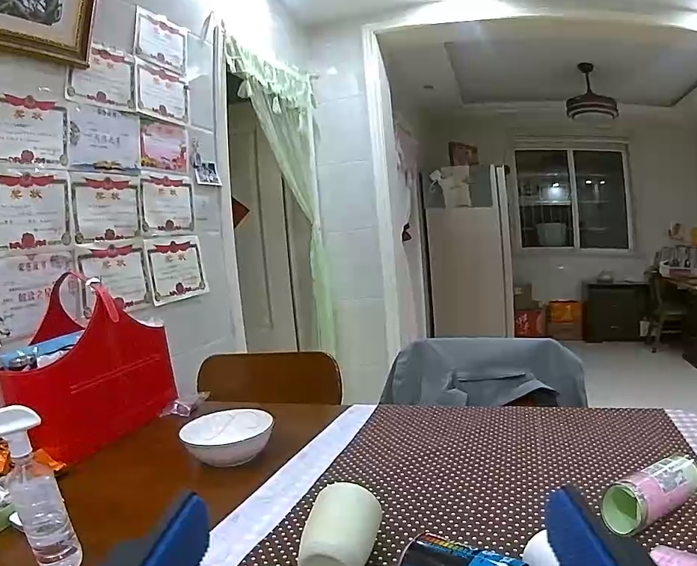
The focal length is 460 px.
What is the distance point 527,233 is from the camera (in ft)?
16.293

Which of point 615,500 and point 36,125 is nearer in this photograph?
point 615,500

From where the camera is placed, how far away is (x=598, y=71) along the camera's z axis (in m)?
3.432

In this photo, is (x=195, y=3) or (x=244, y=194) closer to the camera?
(x=195, y=3)

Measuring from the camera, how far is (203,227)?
5.245ft

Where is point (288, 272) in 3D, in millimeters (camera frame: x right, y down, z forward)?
(-341, -64, 2609)

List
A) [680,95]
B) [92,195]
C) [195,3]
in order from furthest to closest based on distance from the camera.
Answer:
[680,95] → [195,3] → [92,195]

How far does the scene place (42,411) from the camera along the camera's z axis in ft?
2.358

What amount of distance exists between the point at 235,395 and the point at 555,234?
458.4cm

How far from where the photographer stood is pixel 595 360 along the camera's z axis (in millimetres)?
3647

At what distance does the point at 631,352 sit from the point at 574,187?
199.2cm

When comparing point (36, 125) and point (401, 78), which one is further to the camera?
point (401, 78)

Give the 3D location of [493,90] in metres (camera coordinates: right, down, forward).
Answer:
(1.410, -2.007, 4.221)

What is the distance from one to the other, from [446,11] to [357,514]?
2738mm

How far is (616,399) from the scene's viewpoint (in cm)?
266.6

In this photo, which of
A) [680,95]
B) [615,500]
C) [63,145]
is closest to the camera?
[615,500]

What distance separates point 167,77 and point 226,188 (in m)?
0.521

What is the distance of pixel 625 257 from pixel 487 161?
6.262 feet

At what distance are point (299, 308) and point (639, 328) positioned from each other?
3.703 metres

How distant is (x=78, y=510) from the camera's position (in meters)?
0.560

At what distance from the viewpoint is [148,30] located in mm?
1291

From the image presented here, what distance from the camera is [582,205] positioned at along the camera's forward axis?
471.6 centimetres

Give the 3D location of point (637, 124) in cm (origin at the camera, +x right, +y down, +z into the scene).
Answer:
(322.7, -199.5, 433.6)
